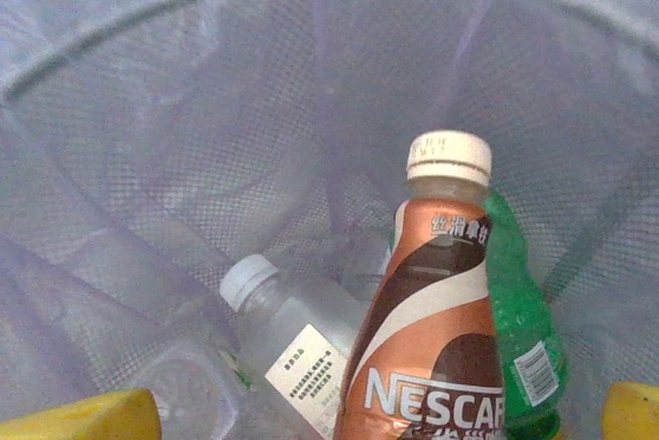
<question>After rotating this photo by 360 degrees, is the copper-brown bottle located at (419, 419) to the left or right of the green bottle located at (533, 356)?
[1] right
[2] left</question>
<answer>2</answer>
<question>If this image were mirrored left-to-right, would the copper-brown bottle located at (419, 419) then be to the left or right of the long white label located at (307, 374)?
[1] right
[2] left</question>
<answer>2</answer>
<question>If the two objects were slid sideways until they lined up along the camera's line of sight, which would be blocked from view, the green bottle located at (533, 356) or the copper-brown bottle located at (419, 419)?
[1] the green bottle
[2] the copper-brown bottle</question>
<answer>1</answer>
<question>If we cropped this photo down to only its right half, would the green bottle located at (533, 356) still be in it?
[1] yes
[2] no</question>
<answer>1</answer>
<question>If a fog effect that thickens with distance were added to this image, which of the green bottle located at (533, 356) or the copper-brown bottle located at (419, 419) would stay more clearly visible?
[1] the copper-brown bottle
[2] the green bottle</question>
<answer>1</answer>
